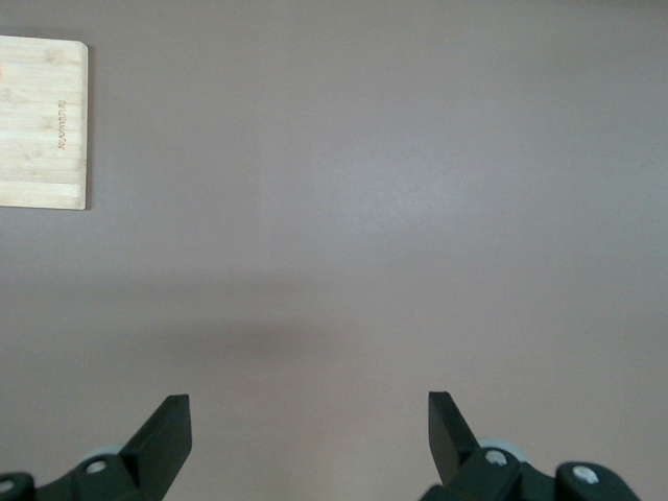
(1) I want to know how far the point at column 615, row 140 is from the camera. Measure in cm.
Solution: 61.1 cm
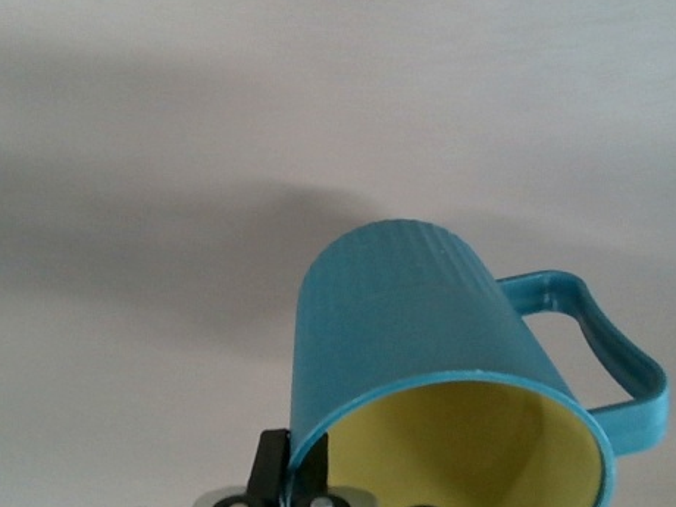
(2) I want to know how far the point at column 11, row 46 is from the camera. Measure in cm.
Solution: 27.7 cm
